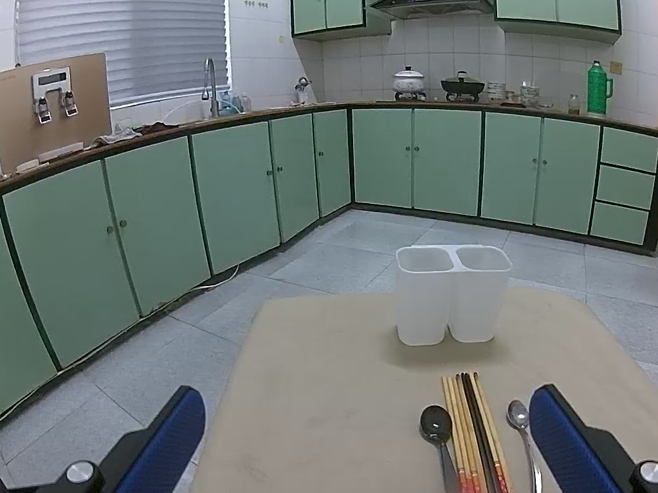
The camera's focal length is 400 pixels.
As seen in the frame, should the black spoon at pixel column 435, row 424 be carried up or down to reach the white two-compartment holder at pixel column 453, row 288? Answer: up
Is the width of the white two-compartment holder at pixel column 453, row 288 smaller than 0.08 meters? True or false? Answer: false
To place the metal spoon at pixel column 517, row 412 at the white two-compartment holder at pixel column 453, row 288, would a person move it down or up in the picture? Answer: up
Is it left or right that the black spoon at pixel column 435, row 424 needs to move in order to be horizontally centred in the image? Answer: left
